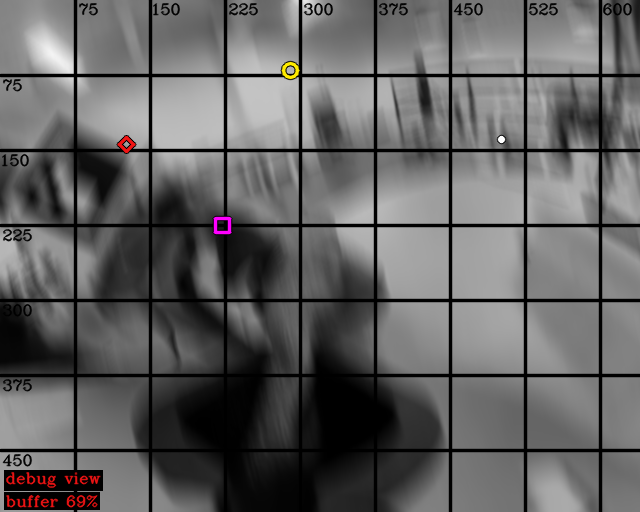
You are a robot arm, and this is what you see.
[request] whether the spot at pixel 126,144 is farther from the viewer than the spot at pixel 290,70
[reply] no
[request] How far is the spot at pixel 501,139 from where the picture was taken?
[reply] about 197.3 cm
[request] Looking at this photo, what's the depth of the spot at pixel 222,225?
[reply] about 14.0 cm
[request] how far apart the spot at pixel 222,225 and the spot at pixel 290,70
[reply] about 455.1 cm
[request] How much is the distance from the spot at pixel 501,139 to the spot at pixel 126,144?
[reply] about 305.7 cm
